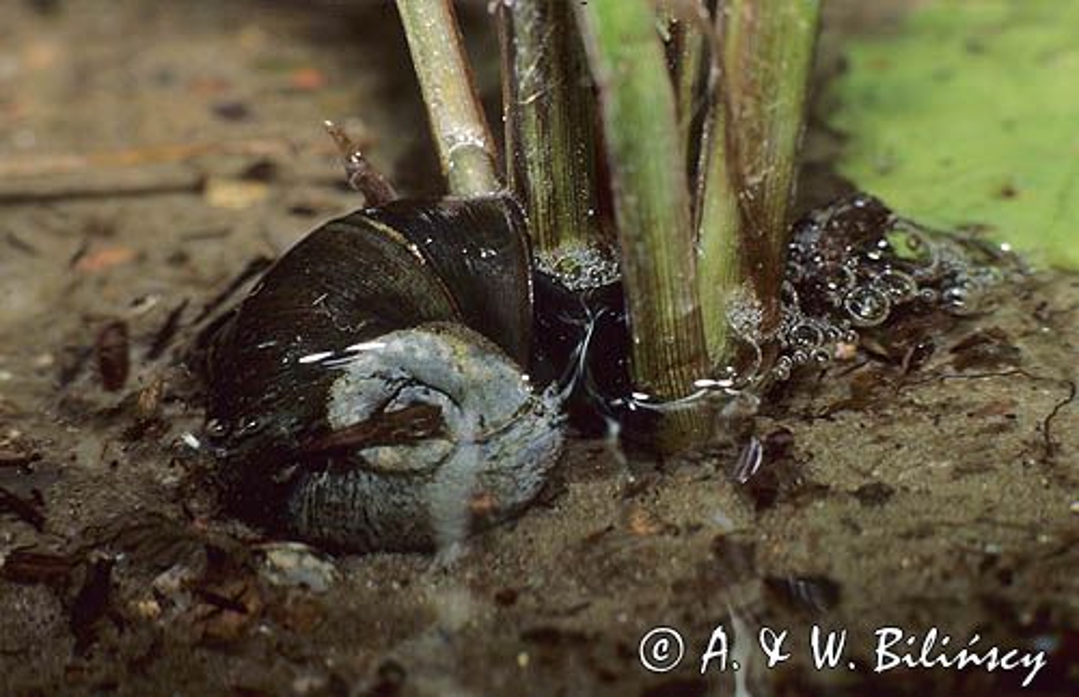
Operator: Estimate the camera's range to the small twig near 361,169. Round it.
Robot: The depth is 16 cm.
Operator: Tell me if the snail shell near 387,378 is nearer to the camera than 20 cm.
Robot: Yes.
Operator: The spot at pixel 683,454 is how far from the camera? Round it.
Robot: 15 cm, roughly.
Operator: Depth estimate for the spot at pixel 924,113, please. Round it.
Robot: Close to 20 cm.
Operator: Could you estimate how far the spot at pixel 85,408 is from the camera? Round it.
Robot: Maybe 17 cm.
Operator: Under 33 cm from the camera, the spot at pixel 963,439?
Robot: Yes.
